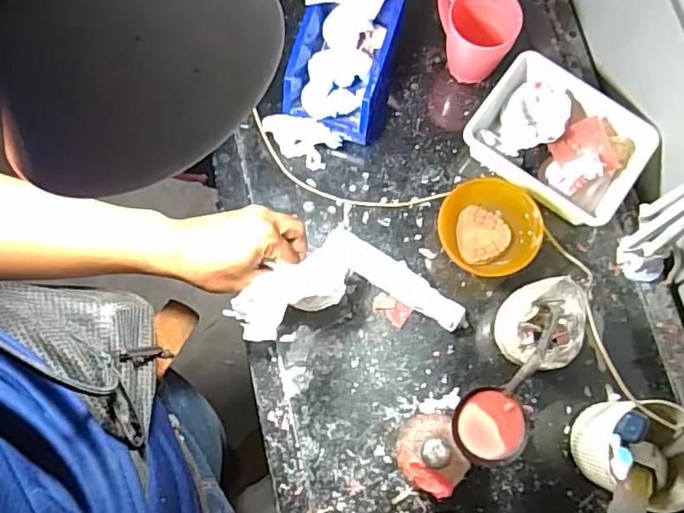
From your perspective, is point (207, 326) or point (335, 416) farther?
point (207, 326)

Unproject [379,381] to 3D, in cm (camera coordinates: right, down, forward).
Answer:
(4.2, 13.7, 64.1)

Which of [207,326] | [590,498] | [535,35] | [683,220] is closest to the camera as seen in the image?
[683,220]

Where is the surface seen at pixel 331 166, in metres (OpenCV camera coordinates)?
(-0.013, -0.111, 0.727)

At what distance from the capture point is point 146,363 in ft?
1.491

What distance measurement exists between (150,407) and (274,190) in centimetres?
32.4

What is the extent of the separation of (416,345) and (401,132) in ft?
0.841

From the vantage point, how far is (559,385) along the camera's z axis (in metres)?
0.640

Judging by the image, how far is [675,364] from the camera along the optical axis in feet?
2.089

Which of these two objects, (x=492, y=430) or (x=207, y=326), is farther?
(x=207, y=326)

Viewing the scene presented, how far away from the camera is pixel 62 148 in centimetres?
28.2

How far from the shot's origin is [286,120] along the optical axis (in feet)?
2.196

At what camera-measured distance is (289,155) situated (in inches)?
27.45

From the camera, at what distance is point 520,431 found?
533 millimetres

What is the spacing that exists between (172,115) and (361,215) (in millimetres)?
422

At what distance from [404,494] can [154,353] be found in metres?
0.313

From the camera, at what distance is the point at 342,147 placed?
0.694 metres

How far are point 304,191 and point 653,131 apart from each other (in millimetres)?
407

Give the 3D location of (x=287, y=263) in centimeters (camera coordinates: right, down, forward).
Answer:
(-5.0, 0.7, 54.4)

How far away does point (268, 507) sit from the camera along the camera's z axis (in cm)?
128.2

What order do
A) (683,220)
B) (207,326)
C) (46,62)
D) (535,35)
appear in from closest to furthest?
(46,62) < (683,220) < (535,35) < (207,326)

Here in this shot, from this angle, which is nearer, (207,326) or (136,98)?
(136,98)

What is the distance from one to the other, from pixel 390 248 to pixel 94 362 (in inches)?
14.02
